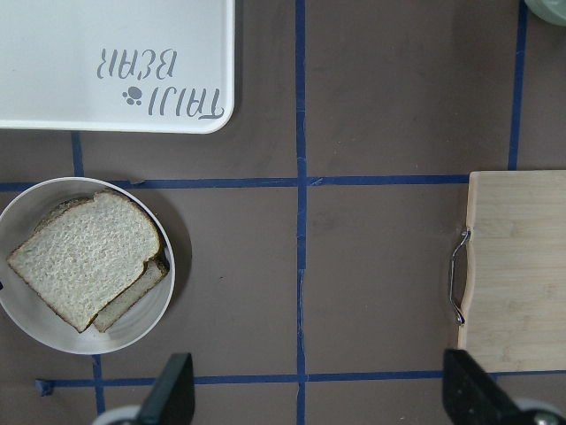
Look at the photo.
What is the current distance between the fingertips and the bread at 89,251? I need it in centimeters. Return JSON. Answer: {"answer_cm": 34.8}
